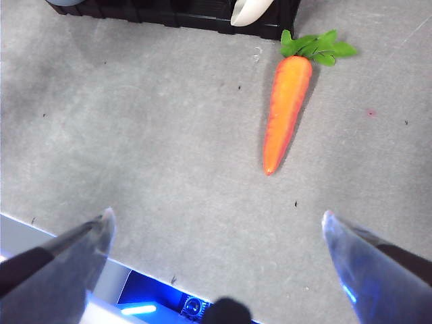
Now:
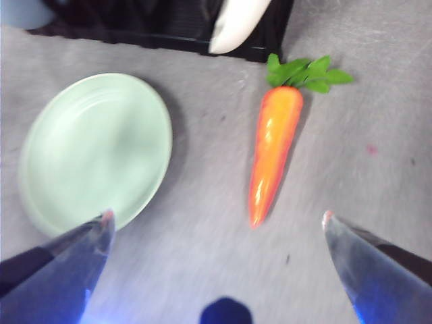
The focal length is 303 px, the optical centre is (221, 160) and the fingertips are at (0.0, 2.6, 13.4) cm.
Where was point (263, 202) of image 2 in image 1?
[275, 156]
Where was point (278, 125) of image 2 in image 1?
[290, 89]
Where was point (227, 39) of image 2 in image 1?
[247, 12]
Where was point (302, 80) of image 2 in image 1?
[312, 52]
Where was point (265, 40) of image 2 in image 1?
[280, 18]
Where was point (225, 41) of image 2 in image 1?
[245, 15]
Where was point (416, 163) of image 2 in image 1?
[409, 123]
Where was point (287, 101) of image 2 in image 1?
[299, 68]
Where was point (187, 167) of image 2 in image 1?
[206, 128]
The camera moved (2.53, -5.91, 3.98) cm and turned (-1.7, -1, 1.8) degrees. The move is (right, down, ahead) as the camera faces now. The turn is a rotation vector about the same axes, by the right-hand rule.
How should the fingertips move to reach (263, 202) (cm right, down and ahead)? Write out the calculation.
Match in image 1: (275, 156)
Lens distortion: small
With the camera's turn undone = (275, 156) rotated by (1.7, 1, -1.8) degrees = (280, 145)
Disparity in y = 145 − 202 = -57 px
Pixels from centre = 145 − 160 = -15 px
Depth = (focal length × move down − pixels from centre × move ahead) ÷ disparity = (303 × (-5.91) − (-15) × 3.98) ÷ (-57) = (-1790.73 − (-59.7)) ÷ (-57) = -1731.03 ÷ (-57) = 30.4 cm
Right of the camera = (x − centre x) × depth ÷ focal length = (263 − 221) × 30.4 ÷ 303 = 4.2 cm
Down from the camera = (y − centre y) × depth ÷ focal length = (202 − 160) × 30.4 ÷ 303 = 4.2 cm
Offset = (right, down, depth) − fingertips = (4.2, 4.2, 30.4) − (0.0, 2.6, 13.4) = (4.2, 1.6, 17.0) cm
Would closing now pinch that exact spot? no
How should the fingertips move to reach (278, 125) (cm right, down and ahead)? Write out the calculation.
Match in image 1: (290, 89)
Lens distortion: small
With the camera's turn undone = (290, 89) rotated by (1.7, 1, -1.8) degrees = (294, 77)
Disparity in y = 77 − 125 = -48 px
Pixels from centre = 77 − 160 = -83 px
Depth = (focal length × move down − pixels from centre × move ahead) ÷ disparity = (303 × (-5.91) − (-83) × 3.98) ÷ (-48) = (-1790.73 − (-330.34)) ÷ (-48) = -1460.39 ÷ (-48) = 30.4 cm
Right of the camera = (x − centre x) × depth ÷ focal length = (278 − 221) × 30.4 ÷ 303 = 5.7 cm
Down from the camera = (y − centre y) × depth ÷ focal length = (125 − 160) × 30.4 ÷ 303 = -3.5 cm
Offset = (right, down, depth) − fingertips = (5.7, -3.5, 30.4) − (0.0, 2.6, 13.4) = (5.7, -6.1, 17.0) cm
Would closing now pinch that exact spot? no
